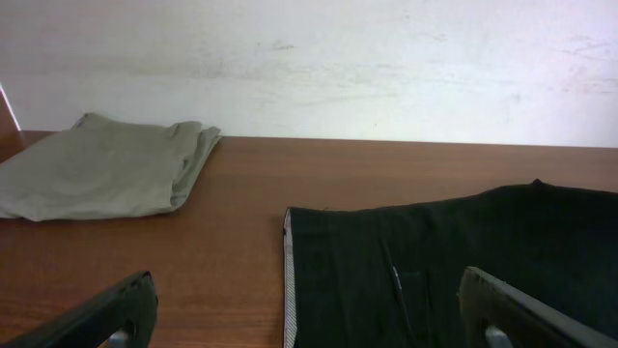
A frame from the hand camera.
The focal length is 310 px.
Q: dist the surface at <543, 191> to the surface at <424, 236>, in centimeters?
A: 22.8 centimeters
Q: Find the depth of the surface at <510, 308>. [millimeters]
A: 71 millimeters
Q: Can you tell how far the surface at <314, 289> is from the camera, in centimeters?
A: 30.0 centimeters
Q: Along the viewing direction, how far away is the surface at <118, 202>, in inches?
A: 14.9 inches
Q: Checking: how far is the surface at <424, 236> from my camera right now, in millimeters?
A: 372 millimeters
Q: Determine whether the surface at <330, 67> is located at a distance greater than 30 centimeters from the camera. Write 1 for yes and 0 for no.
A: 1
